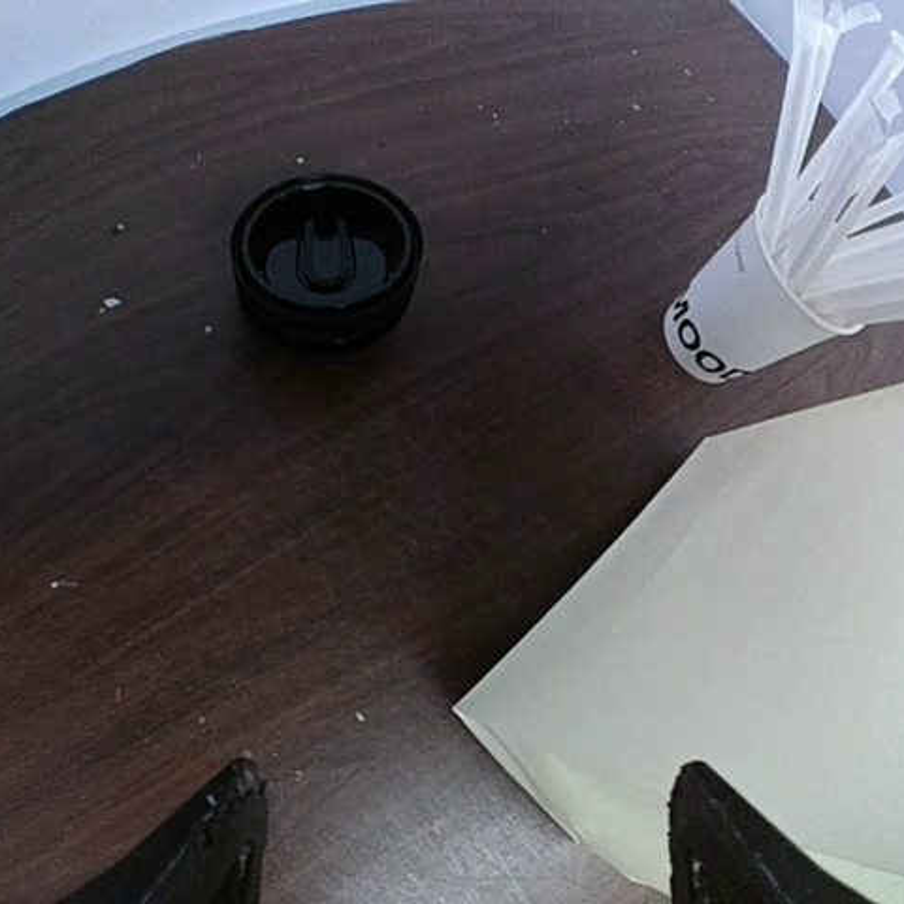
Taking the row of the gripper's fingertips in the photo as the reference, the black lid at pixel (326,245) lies above it.
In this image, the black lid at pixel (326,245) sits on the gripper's left.
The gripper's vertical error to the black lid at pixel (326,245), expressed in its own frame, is 2.6 in up.
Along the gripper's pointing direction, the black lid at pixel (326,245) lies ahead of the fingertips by 9.8 in.
